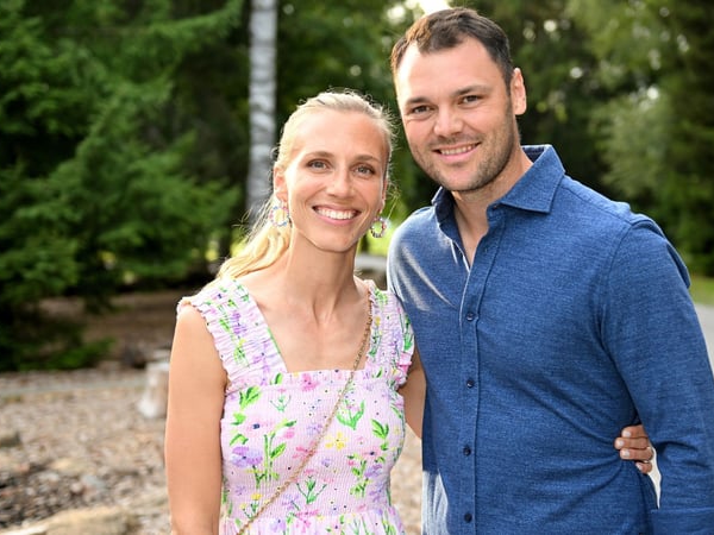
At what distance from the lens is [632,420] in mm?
2175

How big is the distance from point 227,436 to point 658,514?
1.06m

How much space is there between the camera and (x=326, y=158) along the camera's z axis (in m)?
2.40

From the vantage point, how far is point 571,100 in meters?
34.9

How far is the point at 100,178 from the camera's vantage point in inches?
381

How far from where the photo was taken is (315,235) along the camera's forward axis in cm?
240

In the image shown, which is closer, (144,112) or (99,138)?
(99,138)

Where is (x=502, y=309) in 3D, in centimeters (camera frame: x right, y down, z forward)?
(37, 11, 219)

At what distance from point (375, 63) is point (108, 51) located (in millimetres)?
5916

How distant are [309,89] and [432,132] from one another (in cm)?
1427

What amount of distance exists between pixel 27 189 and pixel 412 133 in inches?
314

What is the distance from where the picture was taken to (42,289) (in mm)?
9730

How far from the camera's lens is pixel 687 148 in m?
22.4

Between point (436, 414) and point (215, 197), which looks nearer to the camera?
point (436, 414)

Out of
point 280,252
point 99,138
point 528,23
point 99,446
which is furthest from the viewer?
point 528,23

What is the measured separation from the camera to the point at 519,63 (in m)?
34.4

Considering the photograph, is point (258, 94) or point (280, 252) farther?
point (258, 94)

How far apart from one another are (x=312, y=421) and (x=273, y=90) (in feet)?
27.6

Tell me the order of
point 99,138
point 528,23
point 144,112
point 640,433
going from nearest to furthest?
1. point 640,433
2. point 99,138
3. point 144,112
4. point 528,23

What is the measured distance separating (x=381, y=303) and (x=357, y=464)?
486mm

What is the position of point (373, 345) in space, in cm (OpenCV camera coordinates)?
(5, 22, 248)

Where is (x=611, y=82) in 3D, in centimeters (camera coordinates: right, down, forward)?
(854, -622, 2917)

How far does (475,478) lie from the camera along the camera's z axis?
2230 millimetres
